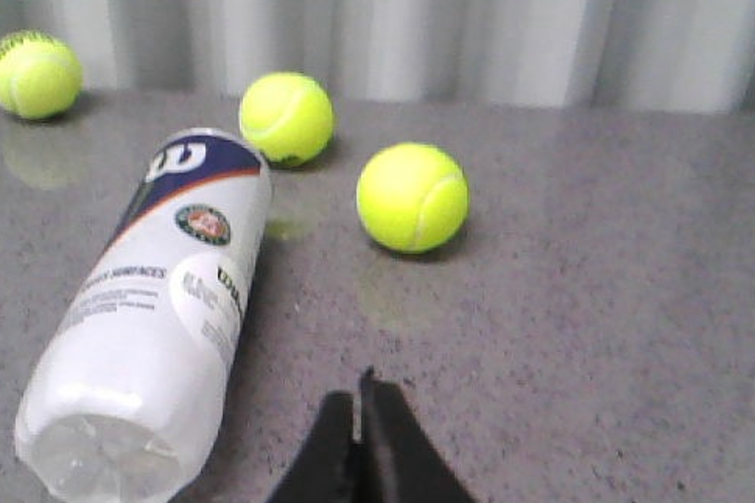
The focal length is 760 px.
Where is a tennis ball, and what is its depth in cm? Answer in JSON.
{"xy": [33, 72], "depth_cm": 56.9}
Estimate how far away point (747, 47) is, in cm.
66.3
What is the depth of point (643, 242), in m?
0.491
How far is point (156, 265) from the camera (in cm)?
32.6
